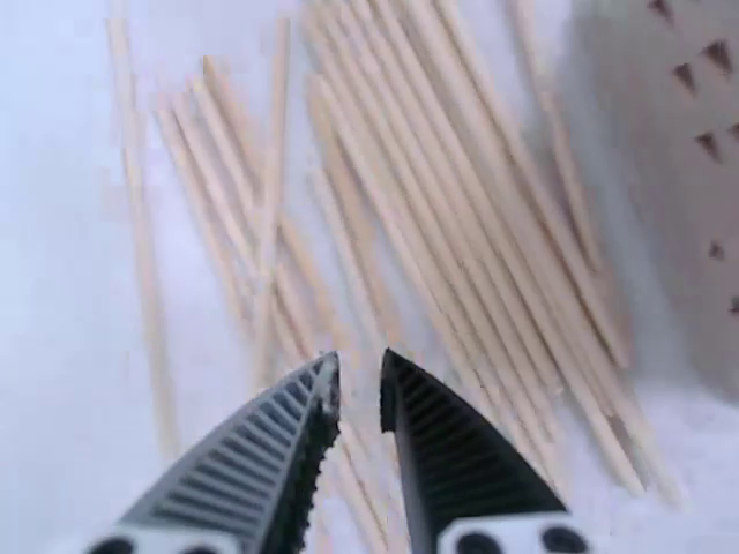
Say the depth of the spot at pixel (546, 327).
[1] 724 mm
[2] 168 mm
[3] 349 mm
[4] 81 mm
2
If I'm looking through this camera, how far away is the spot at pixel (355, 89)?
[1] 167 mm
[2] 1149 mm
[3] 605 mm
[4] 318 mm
1
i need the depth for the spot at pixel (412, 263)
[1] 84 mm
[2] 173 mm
2
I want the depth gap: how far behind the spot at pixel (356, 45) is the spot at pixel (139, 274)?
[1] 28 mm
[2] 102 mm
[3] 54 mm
1
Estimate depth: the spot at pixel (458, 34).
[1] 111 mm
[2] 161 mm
2
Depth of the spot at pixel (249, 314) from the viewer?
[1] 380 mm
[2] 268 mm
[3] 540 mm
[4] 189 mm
4
